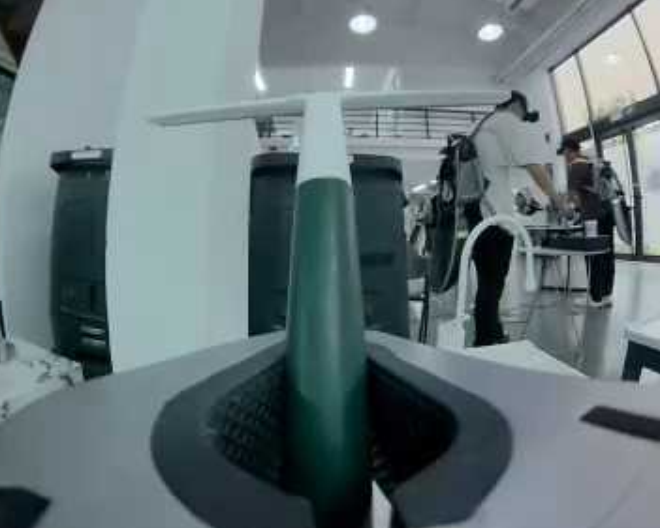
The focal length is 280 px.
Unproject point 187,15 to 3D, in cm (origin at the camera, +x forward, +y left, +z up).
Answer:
(37.1, 28.0, 46.1)

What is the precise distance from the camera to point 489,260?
1.466 metres

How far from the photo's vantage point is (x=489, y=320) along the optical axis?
4.944ft

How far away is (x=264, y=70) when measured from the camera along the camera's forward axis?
501.4 cm

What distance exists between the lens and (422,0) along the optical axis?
12.118ft

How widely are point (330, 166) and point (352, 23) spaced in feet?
20.123

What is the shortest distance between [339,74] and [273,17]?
181.7cm

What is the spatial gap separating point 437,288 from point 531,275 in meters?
0.941

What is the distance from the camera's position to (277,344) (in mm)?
100

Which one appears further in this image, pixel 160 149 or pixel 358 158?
pixel 358 158

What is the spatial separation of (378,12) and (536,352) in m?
6.088

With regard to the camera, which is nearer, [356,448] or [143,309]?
[356,448]

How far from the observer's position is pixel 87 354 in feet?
2.610

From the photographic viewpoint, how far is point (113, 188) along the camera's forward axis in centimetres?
42.4

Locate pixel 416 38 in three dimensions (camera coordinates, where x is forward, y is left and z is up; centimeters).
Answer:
(454.7, -188.7, 456.7)

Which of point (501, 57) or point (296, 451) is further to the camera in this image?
point (501, 57)

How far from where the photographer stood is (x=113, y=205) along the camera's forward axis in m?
0.429
